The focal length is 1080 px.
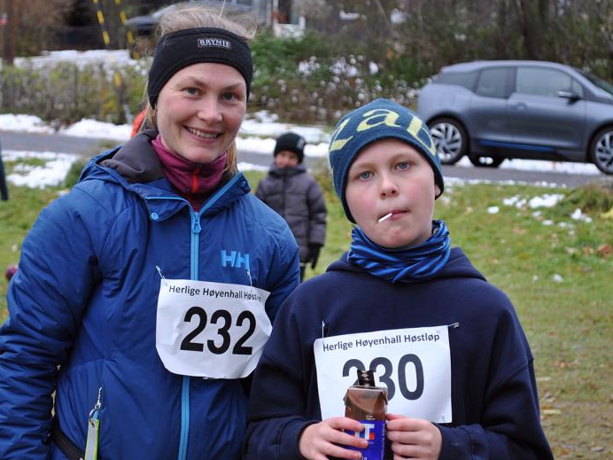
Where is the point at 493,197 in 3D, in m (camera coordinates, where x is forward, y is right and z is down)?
(14.72, 2.53, -0.44)

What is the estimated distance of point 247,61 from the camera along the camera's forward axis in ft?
9.60

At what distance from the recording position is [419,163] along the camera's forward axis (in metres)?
2.57

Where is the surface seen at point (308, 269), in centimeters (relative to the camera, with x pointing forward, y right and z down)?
(1197, 2, 44)

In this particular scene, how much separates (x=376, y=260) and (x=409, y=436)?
16.9 inches

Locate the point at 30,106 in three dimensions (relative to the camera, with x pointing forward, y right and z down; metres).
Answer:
(26.69, -6.82, -3.04)

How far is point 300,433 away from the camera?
8.17 ft

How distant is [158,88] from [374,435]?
3.74ft

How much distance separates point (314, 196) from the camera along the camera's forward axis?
10060mm

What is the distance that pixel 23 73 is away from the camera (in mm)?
26786

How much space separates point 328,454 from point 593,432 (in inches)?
191

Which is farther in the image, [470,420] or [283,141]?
[283,141]

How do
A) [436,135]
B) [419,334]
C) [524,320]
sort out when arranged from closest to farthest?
1. [419,334]
2. [524,320]
3. [436,135]

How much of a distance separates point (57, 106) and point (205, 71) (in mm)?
24085

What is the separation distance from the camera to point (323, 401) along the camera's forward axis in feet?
8.36

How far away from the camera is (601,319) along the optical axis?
32.0 ft

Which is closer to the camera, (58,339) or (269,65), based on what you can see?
(58,339)

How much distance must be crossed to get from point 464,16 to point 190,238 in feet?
83.0

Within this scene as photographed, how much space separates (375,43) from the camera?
28059 millimetres

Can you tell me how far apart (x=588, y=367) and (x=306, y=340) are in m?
6.16

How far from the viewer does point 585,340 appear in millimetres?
9088

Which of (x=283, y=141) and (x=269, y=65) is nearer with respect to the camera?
(x=283, y=141)

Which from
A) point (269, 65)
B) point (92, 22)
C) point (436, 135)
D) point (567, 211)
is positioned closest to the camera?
point (567, 211)
